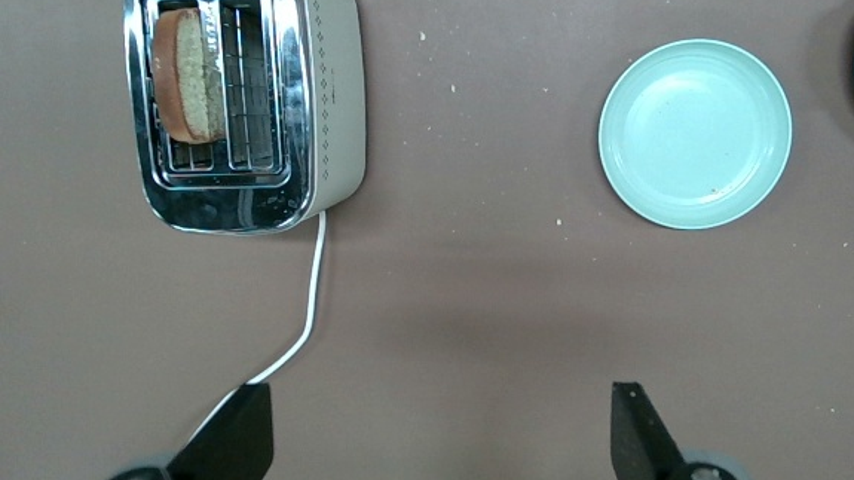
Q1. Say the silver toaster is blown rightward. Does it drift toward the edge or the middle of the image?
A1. the middle

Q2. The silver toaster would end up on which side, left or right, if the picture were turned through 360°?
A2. left

